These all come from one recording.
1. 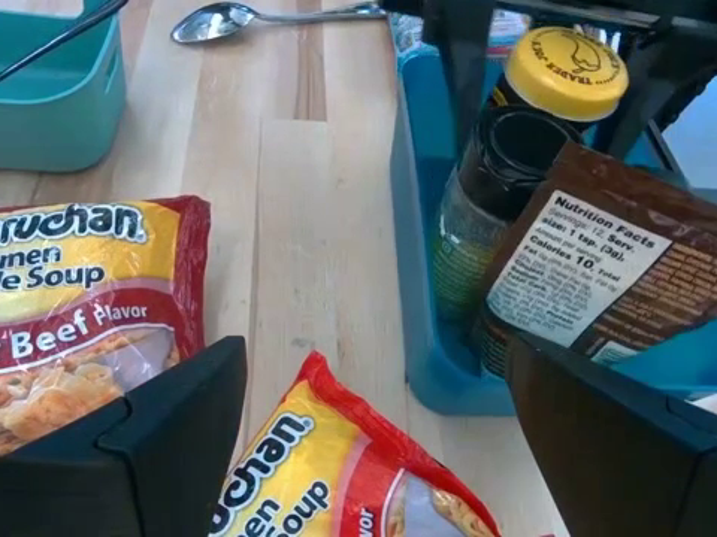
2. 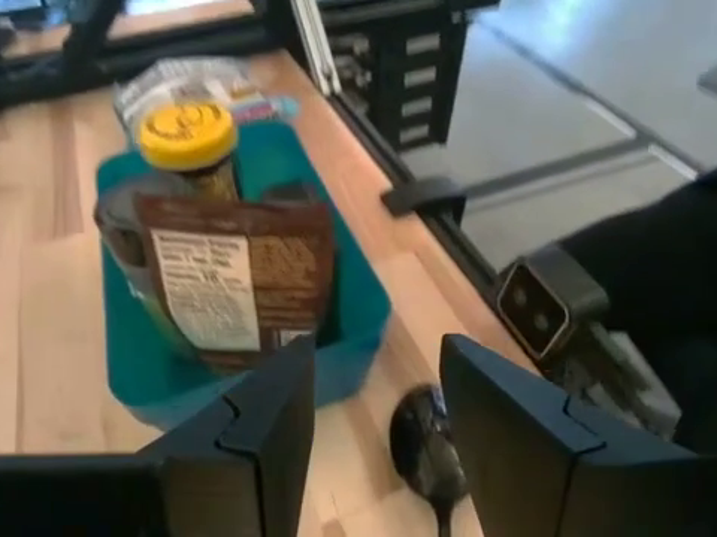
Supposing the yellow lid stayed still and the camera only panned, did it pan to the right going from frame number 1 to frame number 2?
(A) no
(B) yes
(B)
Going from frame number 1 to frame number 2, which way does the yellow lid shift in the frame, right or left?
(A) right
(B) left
(B)
